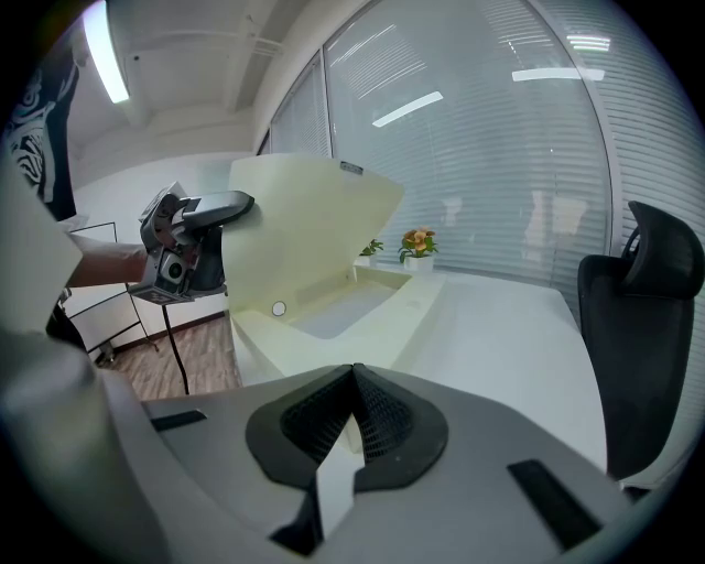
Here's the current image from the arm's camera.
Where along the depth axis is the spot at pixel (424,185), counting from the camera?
0.509 m
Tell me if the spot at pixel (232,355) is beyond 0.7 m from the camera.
Yes
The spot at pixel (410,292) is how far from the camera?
0.245 m
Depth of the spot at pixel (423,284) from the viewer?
0.275 m
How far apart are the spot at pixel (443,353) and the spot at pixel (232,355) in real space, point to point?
1.921 m
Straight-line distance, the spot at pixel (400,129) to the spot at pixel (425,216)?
0.360 m
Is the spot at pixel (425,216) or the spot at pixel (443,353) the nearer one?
The spot at pixel (443,353)
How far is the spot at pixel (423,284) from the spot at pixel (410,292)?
0.048 m
